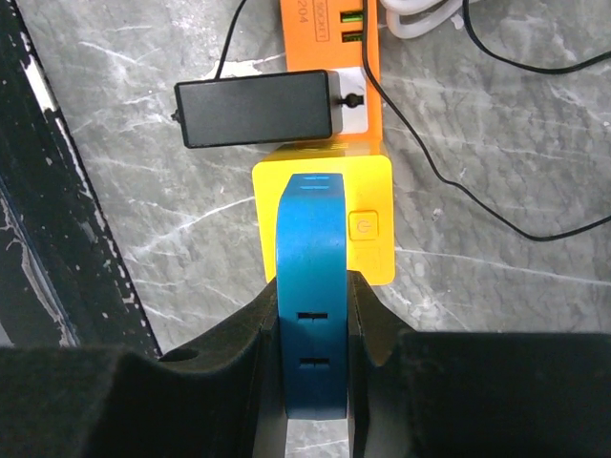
> How far back from the lens is point [466, 263]? In inches, please. Round it.
approx. 11 inches
> What is the true 3D distance from point [152, 40] to point [80, 157]? In inches, please. Round it.
approx. 4 inches
> How far away does point [83, 201] sit from the point where this was shot? In inches, please. Round it.
approx. 12 inches
> Give me the depth of point [57, 128]. In inches, please. Round it.
approx. 11 inches
